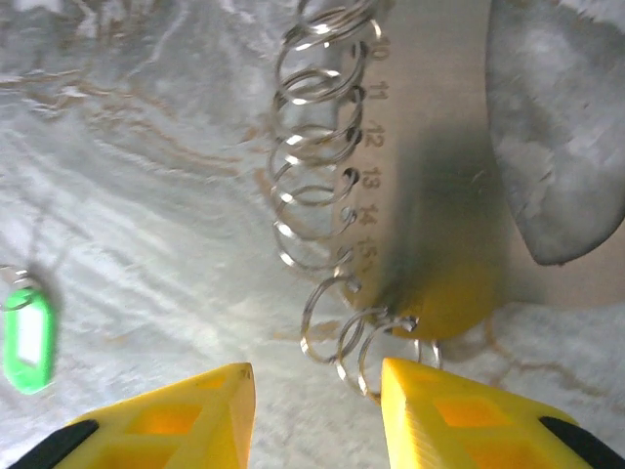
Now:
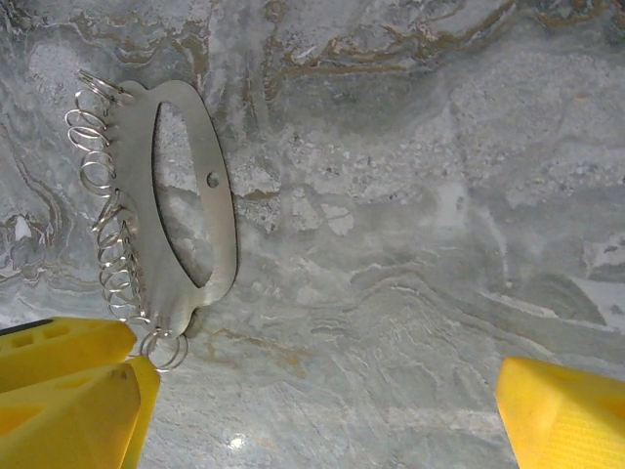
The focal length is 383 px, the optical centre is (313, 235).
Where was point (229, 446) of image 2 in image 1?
out of view
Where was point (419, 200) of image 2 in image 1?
out of view
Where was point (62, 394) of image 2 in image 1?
on the gripper
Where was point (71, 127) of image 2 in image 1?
out of view
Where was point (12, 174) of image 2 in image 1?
out of view
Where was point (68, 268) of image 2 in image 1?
[148, 110]
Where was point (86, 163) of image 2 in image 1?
out of view
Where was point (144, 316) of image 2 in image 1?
[332, 269]
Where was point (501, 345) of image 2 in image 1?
out of view
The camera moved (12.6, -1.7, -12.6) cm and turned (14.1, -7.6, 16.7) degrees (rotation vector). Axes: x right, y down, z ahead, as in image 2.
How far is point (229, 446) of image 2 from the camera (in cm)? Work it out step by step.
Match in image 1: out of view, so can't triangulate
Depth by eye ≈ 20.1 cm
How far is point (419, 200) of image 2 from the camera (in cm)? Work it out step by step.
Match in image 1: out of view, so can't triangulate
Depth by eye ≈ 15.1 cm
